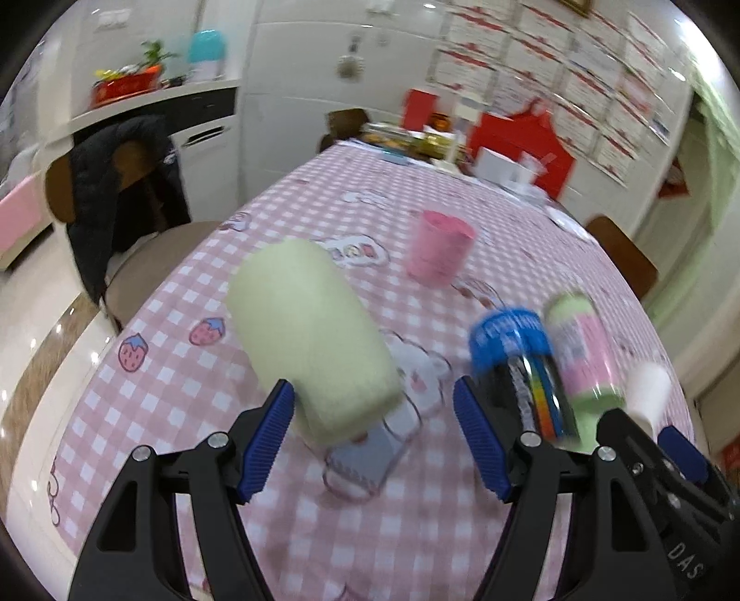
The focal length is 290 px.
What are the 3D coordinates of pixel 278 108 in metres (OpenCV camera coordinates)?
(-0.438, -0.929, 1.024)

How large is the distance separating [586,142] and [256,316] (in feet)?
4.84

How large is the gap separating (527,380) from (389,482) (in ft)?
0.34

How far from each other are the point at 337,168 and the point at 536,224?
46.7 cm

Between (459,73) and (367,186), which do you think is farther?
(459,73)

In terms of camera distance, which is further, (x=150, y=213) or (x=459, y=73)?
(x=459, y=73)

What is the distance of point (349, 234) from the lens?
329 millimetres

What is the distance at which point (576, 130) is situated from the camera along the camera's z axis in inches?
32.95

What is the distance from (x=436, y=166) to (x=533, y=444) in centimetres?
74.2

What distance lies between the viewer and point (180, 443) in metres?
0.13

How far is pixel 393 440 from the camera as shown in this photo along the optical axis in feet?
0.56

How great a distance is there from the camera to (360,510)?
0.441 ft

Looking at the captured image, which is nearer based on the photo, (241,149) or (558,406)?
(558,406)

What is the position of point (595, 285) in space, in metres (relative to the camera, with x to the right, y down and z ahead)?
(0.441, -0.046, 0.436)

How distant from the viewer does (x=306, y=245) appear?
164 mm

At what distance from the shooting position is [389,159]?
23.72 inches

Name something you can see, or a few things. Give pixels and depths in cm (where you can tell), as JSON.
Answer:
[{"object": "white counter", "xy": [171, 92]}, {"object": "dark jacket", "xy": [125, 194]}, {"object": "cream cup", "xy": [310, 333], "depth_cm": 13.1}, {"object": "pink cup", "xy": [440, 252], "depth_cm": 25.9}]

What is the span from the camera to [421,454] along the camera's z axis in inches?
6.59
